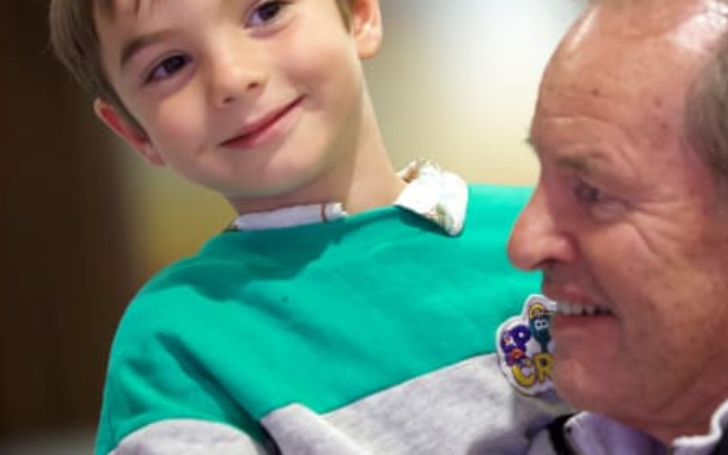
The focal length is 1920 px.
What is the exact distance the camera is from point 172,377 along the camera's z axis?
1.40 metres

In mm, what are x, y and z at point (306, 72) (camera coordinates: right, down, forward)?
(-43, -117, 1449)

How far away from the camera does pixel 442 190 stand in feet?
5.01

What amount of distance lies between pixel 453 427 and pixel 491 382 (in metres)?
0.05

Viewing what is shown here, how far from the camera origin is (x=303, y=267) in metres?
1.46

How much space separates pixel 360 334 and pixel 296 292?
0.06 meters

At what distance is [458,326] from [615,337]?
0.46ft

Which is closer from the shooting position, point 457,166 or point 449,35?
point 457,166

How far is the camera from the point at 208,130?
1441mm

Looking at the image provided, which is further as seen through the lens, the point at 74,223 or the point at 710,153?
the point at 74,223

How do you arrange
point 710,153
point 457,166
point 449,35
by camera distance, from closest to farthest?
point 710,153
point 457,166
point 449,35

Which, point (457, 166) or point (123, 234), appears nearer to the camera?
point (457, 166)

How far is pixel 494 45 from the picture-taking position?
537 cm

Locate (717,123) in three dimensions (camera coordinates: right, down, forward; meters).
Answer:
(0.24, -0.07, 1.31)

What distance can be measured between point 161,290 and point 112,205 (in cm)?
456

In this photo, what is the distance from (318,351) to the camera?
1422 millimetres

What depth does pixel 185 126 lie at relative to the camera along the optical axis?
4.73ft

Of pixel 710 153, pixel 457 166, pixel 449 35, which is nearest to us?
pixel 710 153

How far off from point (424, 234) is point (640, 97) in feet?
0.77

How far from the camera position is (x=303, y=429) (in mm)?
1373

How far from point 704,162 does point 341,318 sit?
0.30 m

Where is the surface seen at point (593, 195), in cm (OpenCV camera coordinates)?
(16, -2, 135)

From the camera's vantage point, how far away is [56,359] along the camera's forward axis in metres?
6.09
